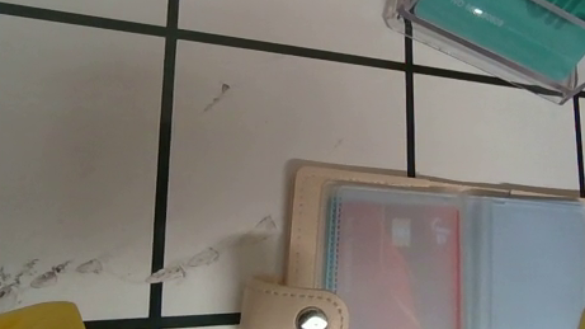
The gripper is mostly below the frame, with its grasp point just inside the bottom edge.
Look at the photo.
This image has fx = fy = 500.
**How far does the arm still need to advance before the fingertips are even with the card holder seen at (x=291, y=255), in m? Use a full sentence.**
The gripper's remaining advance to be level with the card holder seen at (x=291, y=255) is 0.076 meters.

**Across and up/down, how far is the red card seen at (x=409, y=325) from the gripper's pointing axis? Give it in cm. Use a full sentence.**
It's 3.1 centimeters to the right and 7.5 centimeters down in the gripper's frame.

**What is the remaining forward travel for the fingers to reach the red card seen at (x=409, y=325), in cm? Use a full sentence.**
Counting only the direction the gripper points, the red card seen at (x=409, y=325) is ahead of the jaw tips by 7.2 centimeters.

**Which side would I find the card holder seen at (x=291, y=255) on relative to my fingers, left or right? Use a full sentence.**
To line up with the card holder seen at (x=291, y=255), the gripper must shift left.

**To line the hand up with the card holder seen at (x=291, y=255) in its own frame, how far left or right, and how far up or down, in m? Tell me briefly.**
Shift 0.014 meters to the left and 0.045 meters down.

